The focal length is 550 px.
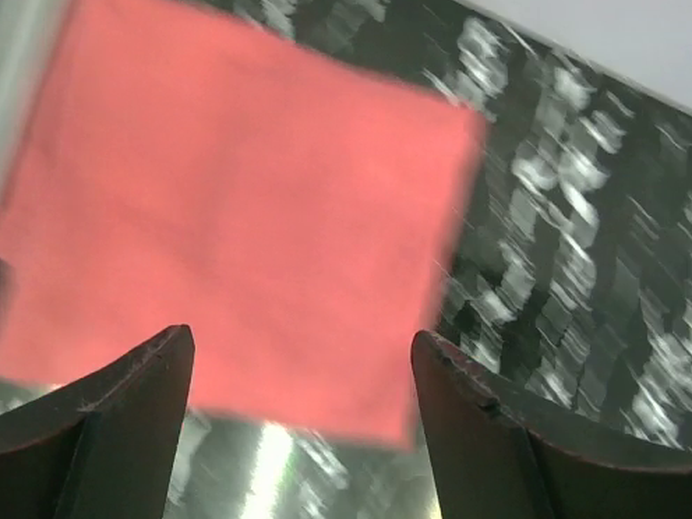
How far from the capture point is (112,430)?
86 millimetres

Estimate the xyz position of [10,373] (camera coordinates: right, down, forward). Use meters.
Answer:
(-0.191, 0.065, 0.294)

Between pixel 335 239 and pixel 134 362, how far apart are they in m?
0.244

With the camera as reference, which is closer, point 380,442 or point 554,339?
point 380,442

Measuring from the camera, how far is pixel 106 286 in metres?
0.310

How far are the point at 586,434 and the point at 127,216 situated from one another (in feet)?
0.955

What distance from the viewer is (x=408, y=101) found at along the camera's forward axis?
1.208 feet

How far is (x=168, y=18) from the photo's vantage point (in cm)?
32.6

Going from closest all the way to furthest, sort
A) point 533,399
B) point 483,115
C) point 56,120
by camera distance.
point 533,399
point 56,120
point 483,115

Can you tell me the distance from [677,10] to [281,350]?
0.326 meters

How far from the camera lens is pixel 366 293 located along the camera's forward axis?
35.5cm

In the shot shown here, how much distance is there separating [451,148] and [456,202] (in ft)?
0.122

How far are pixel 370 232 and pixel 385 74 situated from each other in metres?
0.108

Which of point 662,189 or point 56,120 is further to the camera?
point 662,189

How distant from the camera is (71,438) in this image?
0.072 m

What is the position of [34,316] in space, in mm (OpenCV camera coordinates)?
(-179, 32, 298)

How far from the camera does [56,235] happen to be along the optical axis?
304mm

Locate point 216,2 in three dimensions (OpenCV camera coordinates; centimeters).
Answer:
(-8.1, -16.1, 33.7)

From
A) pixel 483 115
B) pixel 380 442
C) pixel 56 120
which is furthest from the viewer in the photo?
pixel 483 115

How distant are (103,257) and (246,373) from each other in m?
0.110

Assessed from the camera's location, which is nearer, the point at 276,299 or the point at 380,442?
the point at 276,299

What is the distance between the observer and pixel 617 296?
423mm

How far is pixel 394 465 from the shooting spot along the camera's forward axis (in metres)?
0.363
